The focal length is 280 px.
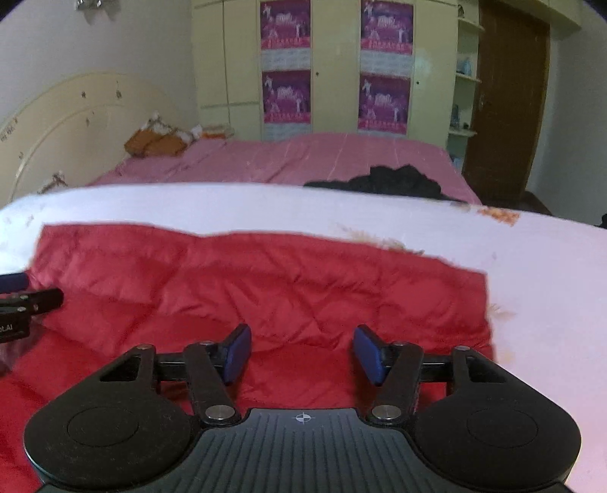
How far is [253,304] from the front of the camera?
150mm

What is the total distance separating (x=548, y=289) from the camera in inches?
8.79

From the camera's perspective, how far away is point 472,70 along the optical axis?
1.704m

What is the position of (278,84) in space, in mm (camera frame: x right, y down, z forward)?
(-205, -1331, 1829)

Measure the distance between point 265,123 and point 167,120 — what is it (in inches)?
30.20

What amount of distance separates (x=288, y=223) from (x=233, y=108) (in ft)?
6.952

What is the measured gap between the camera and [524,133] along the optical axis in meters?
1.929

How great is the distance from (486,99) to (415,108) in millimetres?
881

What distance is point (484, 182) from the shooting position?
2.310m

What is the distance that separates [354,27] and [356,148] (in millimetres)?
1053

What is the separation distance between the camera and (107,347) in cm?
12.6

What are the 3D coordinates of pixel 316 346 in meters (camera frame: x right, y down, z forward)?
(0.005, 0.043, 0.139)

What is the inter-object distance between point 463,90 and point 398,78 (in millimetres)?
779

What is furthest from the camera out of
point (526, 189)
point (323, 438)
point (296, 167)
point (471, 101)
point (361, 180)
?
point (526, 189)

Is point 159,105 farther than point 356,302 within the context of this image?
Yes

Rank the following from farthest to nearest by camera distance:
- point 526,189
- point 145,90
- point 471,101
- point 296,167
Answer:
point 526,189 → point 471,101 → point 145,90 → point 296,167

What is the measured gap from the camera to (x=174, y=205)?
360 millimetres

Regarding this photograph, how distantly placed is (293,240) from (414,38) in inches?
83.96

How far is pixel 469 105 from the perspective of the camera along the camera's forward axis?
6.365 ft

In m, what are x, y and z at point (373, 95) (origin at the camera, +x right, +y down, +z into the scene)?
(0.494, -1.212, 1.770)

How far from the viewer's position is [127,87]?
1170 millimetres

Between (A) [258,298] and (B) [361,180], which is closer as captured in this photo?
(A) [258,298]

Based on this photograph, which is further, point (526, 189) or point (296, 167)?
point (526, 189)
